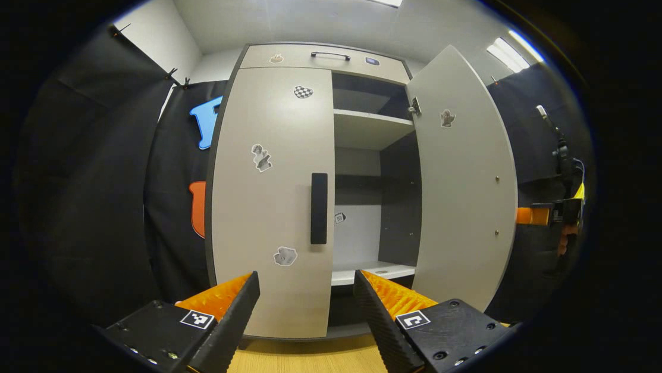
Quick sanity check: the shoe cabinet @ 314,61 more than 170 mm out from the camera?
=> Yes.
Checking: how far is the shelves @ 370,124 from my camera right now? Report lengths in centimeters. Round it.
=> Roughly 44 cm from the viewpoint.
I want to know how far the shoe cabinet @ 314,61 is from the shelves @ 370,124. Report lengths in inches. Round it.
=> About 10 in, straight-line.
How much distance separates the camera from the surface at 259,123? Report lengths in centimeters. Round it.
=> I'd estimate 34 cm.
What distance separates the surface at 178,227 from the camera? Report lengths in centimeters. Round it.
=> Roughly 58 cm.
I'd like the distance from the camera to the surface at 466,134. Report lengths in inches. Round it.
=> Roughly 11 in.
